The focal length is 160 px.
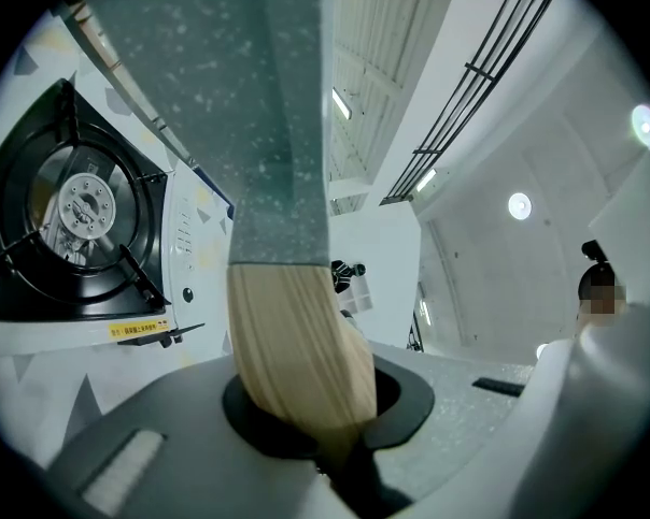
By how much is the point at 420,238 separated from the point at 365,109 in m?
2.903

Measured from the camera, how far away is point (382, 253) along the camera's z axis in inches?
129.09

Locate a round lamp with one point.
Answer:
(519, 206)

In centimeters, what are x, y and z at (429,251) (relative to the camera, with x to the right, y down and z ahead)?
(407.2, -28.6, 567.9)

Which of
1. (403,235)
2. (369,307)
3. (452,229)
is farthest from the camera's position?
(452,229)

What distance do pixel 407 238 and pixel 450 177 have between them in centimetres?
202.2

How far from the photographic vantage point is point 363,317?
2.972 meters

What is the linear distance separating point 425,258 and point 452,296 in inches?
71.81

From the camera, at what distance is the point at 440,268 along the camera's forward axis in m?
5.226

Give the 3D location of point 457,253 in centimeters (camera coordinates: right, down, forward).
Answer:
(427.3, -19.9, 438.2)

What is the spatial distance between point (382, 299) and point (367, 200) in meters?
1.989

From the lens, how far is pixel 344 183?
260.1cm

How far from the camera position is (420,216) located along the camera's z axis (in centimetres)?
495.0

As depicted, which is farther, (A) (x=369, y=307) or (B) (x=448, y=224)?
(B) (x=448, y=224)

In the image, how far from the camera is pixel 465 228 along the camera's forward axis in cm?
386.6

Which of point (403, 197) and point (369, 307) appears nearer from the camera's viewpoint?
point (369, 307)

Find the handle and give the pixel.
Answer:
(295, 351)

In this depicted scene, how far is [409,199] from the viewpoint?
12.171 ft

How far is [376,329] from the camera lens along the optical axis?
2.954 m
